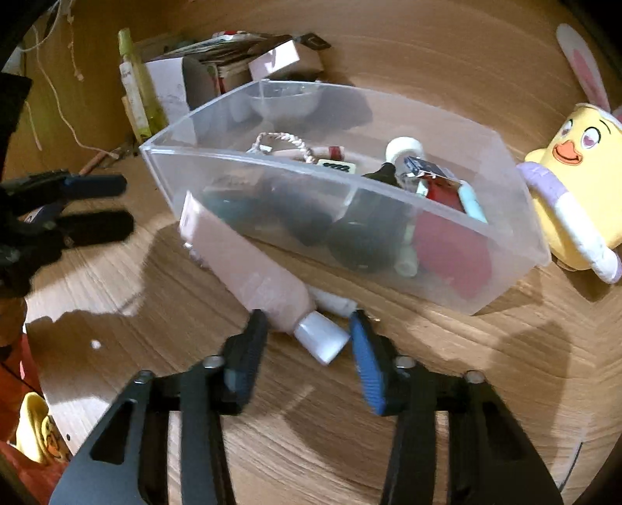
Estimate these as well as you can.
Comparing the point at <156, 331> and the point at <173, 74>, the more distant object is the point at <173, 74>.
Comparing the point at <135, 239> and the point at <473, 324>, the more distant object is the point at <135, 239>.
The direct distance between the point at <173, 74> and the point at <473, 324> works out to 387 mm.
In this image, the depth of the point at <265, 217> is roughly 143 mm.
The distance from the camera to the point at <114, 363> is 114 mm.
Looking through the camera, the point at <438, 312> is about 134 mm away.
distance from the point at <135, 239> to the point at <265, 217> is roughly 139 mm
